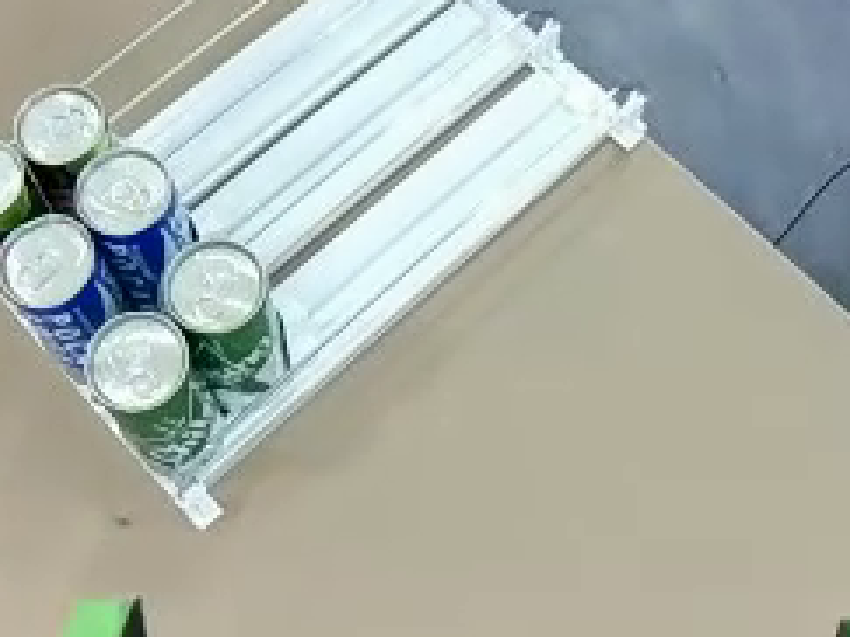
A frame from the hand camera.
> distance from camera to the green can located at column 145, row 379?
around 59.8 centimetres
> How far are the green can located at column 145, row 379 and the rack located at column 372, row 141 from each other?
around 26.5 centimetres
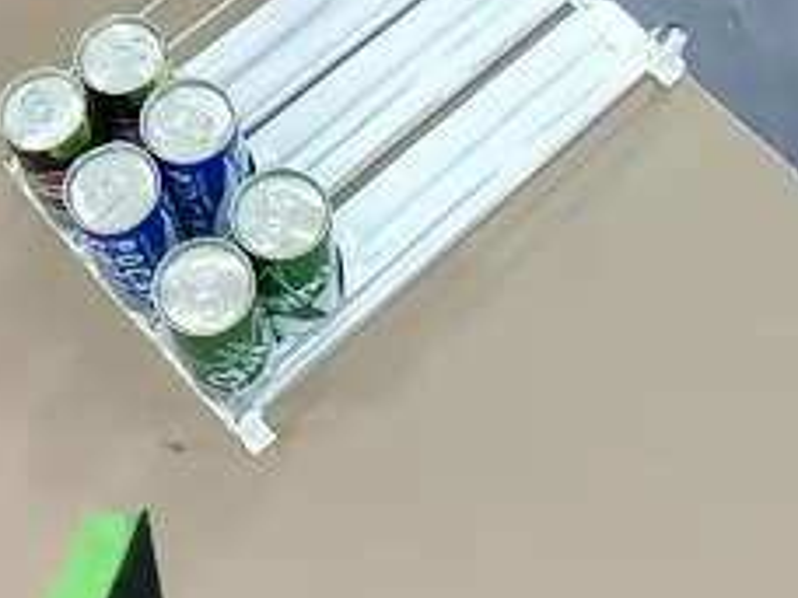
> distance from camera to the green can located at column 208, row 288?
around 61.5 centimetres
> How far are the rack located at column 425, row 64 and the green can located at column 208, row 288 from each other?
around 26.9 centimetres
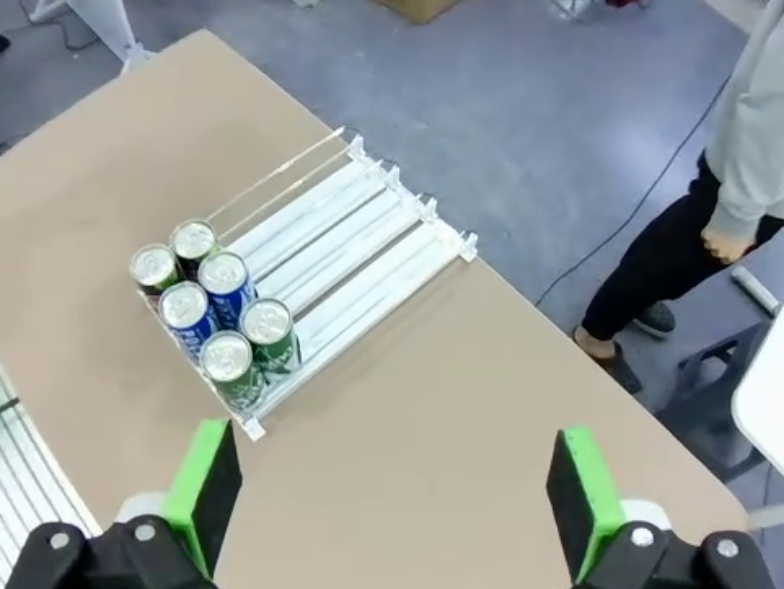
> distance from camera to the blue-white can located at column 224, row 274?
around 59.9 centimetres
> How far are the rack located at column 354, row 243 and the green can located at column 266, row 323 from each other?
around 23.9 centimetres
